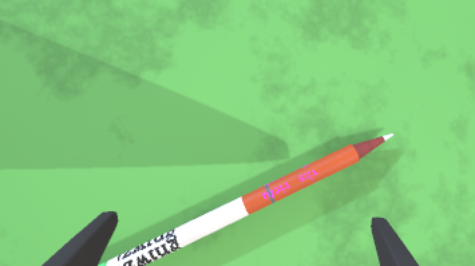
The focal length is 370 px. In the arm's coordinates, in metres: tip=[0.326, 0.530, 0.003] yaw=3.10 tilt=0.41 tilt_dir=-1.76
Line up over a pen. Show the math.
Pen: at (230, 213)
Going straight down, the gripper lands at: (246, 202)
Offset right in the image ~ -0.006 m
Offset up in the image ~ -0.004 m
Image right, in the arm's axes = (cos(yaw), sin(yaw)) = (cos(3.10), sin(3.10)) = (-0.999, 0.042)
Image up, in the arm's axes = (-sin(yaw), cos(yaw)) = (-0.042, -0.999)
Move = offset right * image right + offset up * image up = -0.006 * (-0.999, 0.042) + (-0.004) * (-0.042, -0.999) = (0.006, 0.004) m
Target = tip + move = (0.326, 0.530) + (0.006, 0.004) = (0.332, 0.534) m
Length of the move = sqrt(0.006**2 + 0.004**2) = 0.007 m
Already lined up (within 0.02 m)? 0.007 < 0.02, so yes
